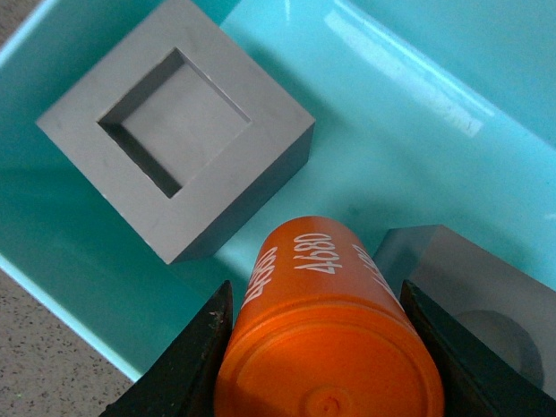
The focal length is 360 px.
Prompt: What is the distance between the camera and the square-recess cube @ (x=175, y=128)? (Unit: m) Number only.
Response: 0.174

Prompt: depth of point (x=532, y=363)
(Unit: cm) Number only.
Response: 14.8

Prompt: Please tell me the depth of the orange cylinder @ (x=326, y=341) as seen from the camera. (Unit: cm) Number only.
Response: 6.5

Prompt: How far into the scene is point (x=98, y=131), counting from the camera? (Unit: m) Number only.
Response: 0.161

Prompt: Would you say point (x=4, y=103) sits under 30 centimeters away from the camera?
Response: Yes

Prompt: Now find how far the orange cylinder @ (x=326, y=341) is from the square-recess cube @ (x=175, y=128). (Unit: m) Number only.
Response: 0.139

